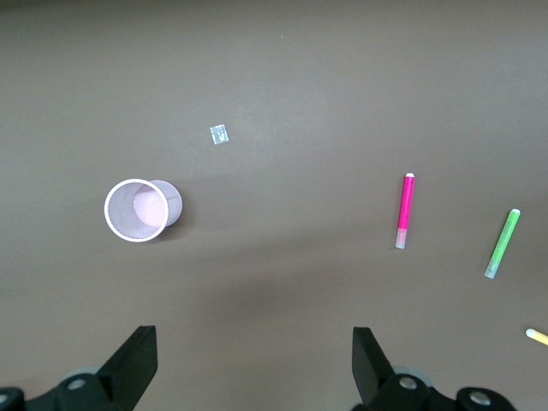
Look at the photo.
Which side of the pale pink cup would you tap to send it toward the middle of the picture, left or right? -> Left.
Looking at this photo's reflection in a mirror, which side of the picture is the pale pink cup on, right or left? -> Right.
